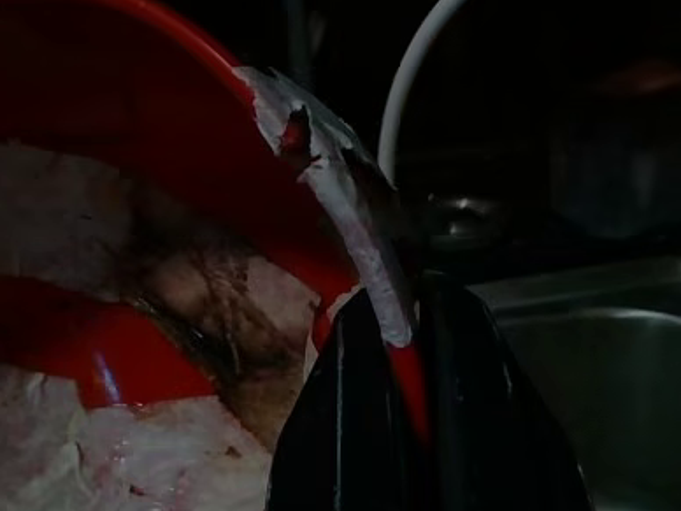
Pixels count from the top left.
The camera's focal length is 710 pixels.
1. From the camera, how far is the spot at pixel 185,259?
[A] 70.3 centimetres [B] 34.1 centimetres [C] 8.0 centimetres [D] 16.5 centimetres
D
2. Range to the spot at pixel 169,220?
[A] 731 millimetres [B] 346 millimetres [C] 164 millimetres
C
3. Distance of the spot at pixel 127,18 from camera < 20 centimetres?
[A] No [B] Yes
B
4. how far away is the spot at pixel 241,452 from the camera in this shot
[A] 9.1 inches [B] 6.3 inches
B
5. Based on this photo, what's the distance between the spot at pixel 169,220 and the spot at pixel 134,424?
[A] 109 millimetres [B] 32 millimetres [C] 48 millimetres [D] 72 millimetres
C
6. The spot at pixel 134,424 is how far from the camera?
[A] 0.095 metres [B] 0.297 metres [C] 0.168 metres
C
